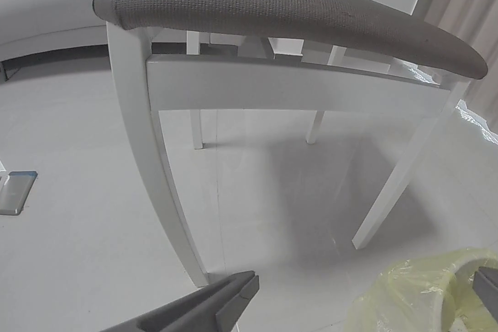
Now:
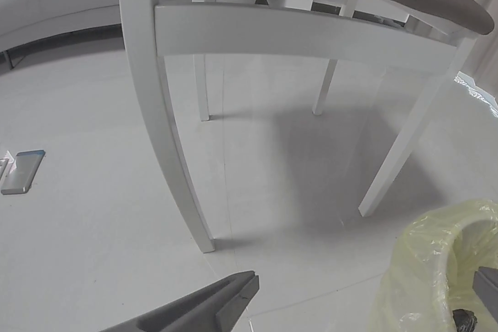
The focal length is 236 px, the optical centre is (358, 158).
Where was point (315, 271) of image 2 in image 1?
[309, 304]
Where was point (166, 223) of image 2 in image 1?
[159, 254]
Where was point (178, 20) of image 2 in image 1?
[171, 76]
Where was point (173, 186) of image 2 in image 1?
[168, 227]
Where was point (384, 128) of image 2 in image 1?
[377, 155]
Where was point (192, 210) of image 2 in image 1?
[187, 248]
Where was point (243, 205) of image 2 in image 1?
[236, 237]
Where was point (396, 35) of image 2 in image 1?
[390, 84]
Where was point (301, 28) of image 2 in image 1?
[293, 81]
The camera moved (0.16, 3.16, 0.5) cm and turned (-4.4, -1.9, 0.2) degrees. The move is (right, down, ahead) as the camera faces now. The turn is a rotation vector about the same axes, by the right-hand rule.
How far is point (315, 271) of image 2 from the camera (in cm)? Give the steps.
In image 1: (309, 304)
Lens distortion: too large to triangulate
Depth ≈ 40.6 cm
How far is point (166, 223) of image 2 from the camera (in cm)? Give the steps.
In image 1: (159, 254)
Lens distortion: too large to triangulate
Depth ≈ 36.1 cm
